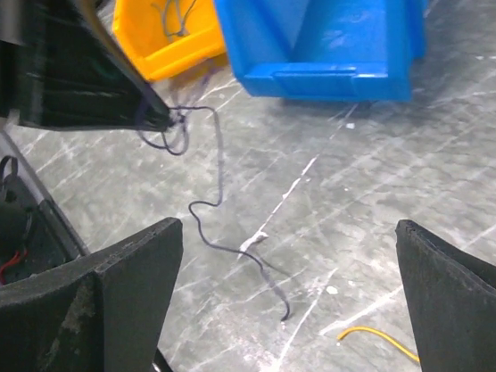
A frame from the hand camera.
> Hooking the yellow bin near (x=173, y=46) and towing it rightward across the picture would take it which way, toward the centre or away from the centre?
toward the centre
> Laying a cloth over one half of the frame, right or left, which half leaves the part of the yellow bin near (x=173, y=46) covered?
left
